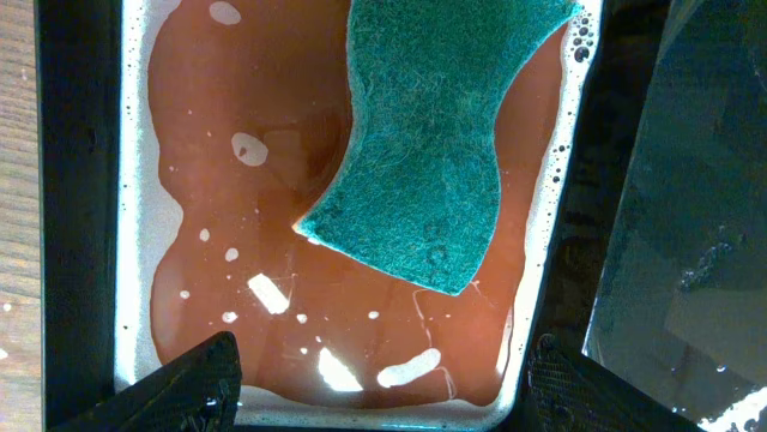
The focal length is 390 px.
- Question for the scene: gripper goes 0.039 m ahead in its facing direction — is the green sponge @ (403,54) still beyond it?
- Yes.
- Along the gripper frame's vertical axis, how far is the green sponge @ (403,54) from where the gripper points?
- It's 0.064 m up.
- Sideways, where's the green sponge @ (403,54) compared to the fingertips?
- Approximately 0.006 m to the right.
